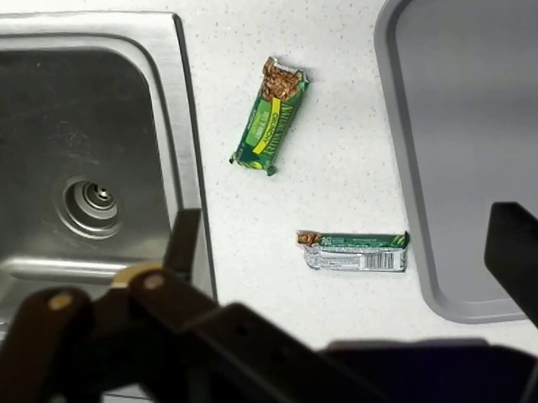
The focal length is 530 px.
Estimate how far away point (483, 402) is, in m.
0.080
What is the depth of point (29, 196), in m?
0.832
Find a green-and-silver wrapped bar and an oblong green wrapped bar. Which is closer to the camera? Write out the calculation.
Green-and-silver wrapped bar: at (357, 253), depth ≈ 62.6 cm
Oblong green wrapped bar: at (271, 122), depth ≈ 54.5 cm
Compare the depths: 54.5 < 62.6
Closer: oblong green wrapped bar
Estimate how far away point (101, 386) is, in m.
0.109
